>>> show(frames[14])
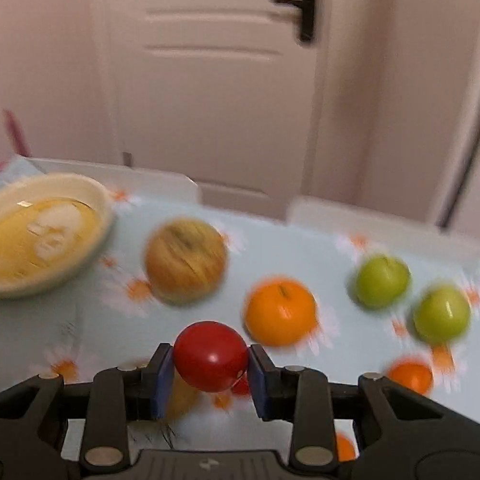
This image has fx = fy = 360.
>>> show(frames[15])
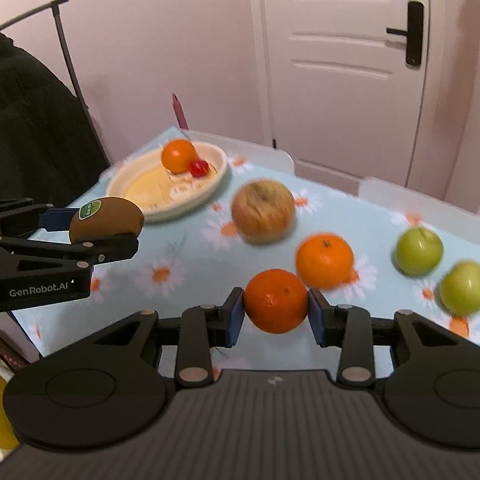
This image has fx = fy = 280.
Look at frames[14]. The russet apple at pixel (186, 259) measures seven centimetres across.
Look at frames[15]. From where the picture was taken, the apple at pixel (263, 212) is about twenty-eight centimetres away.
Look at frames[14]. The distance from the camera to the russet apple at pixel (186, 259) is twenty-eight centimetres.
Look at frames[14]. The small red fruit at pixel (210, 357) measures three centimetres across.
